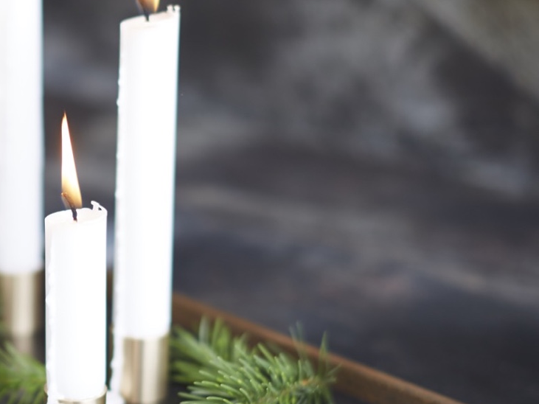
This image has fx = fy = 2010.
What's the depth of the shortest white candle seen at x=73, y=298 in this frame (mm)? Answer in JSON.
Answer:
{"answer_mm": 708}
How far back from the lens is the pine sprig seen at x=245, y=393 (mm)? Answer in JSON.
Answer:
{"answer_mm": 754}
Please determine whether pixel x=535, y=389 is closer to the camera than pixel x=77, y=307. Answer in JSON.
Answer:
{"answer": false}
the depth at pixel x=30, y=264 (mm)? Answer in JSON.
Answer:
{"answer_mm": 847}
